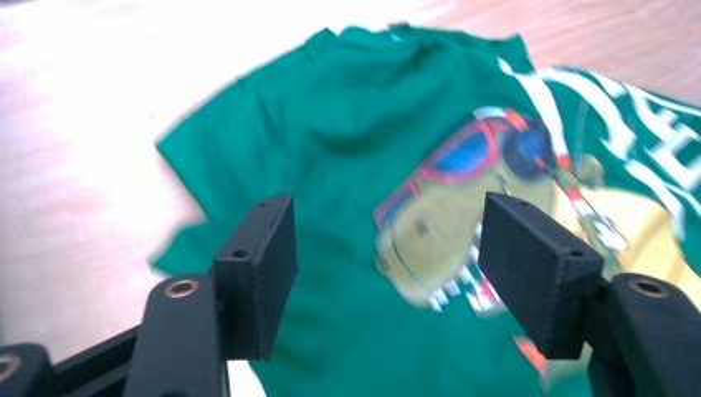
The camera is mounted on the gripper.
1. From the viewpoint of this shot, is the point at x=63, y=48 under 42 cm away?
Yes.
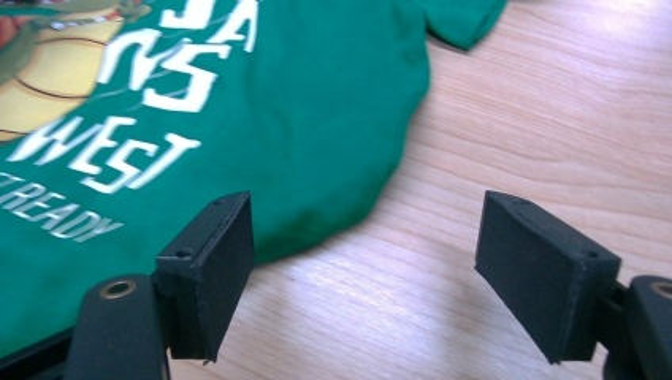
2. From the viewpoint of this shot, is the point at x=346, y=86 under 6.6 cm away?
No.
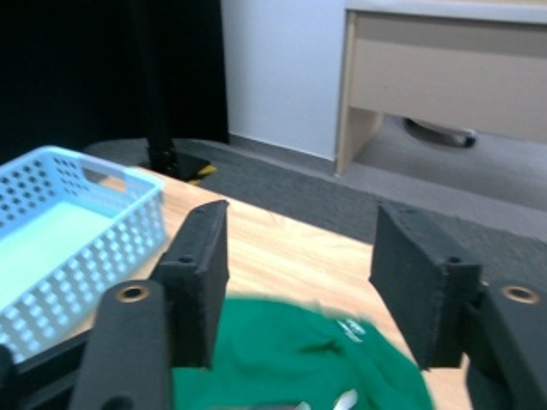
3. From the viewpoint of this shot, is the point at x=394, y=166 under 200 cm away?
Yes.
